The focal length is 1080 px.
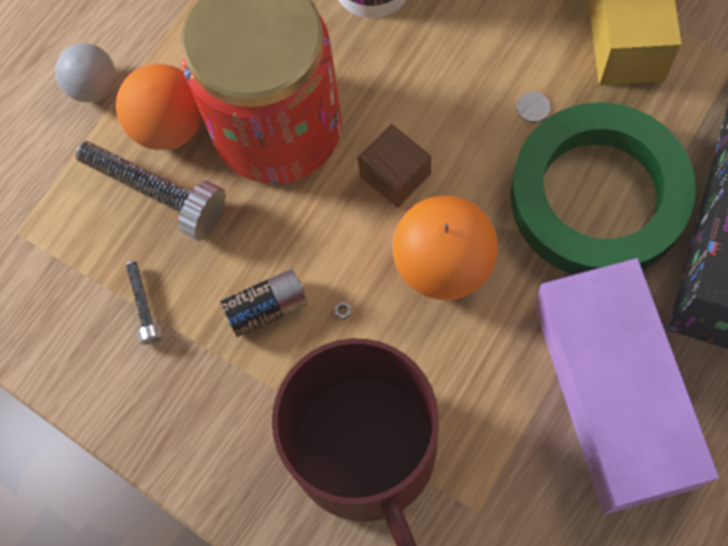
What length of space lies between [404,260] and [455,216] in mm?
40

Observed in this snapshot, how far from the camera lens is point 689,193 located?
678mm

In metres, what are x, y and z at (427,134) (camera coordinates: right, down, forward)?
(0.043, -0.094, 0.727)

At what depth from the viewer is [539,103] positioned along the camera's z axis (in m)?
0.728

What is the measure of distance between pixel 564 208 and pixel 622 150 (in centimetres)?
5.7

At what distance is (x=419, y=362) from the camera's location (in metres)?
0.677

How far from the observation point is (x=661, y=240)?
2.195ft

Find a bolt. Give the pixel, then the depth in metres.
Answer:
(157, 188), 0.696 metres

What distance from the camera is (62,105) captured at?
0.749 metres

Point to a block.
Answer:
(623, 387)

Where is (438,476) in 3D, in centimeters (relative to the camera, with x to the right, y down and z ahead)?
(4.5, 12.4, 65.3)

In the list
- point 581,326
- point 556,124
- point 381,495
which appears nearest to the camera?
point 381,495

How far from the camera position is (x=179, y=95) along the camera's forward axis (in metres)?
0.689

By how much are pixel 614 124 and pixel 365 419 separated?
249 millimetres

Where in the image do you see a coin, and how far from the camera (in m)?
(533, 106), 0.727 m

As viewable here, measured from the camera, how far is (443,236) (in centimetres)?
63.9

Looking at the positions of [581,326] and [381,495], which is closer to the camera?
[381,495]

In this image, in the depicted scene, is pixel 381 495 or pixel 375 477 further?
pixel 375 477

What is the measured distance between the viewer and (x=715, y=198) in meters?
0.646

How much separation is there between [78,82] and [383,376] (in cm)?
28.4
